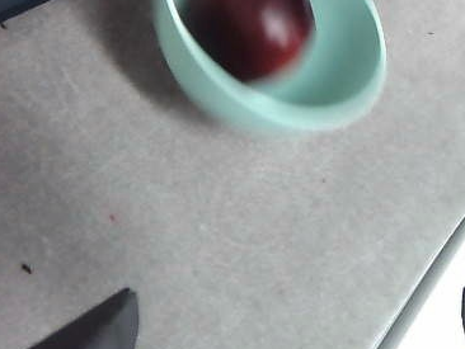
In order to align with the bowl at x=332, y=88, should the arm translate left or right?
Right.
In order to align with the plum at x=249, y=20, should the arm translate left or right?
Left.
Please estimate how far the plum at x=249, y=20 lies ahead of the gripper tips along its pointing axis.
18.9 cm.
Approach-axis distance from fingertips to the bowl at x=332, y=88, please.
22.6 cm.
